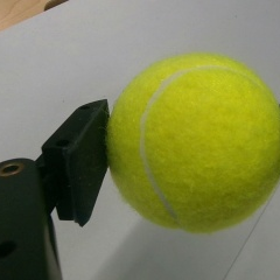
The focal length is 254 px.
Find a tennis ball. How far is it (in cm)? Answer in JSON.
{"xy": [196, 141], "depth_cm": 8.2}
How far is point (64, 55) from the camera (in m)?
0.248
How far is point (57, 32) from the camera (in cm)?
26.2
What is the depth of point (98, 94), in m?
0.230
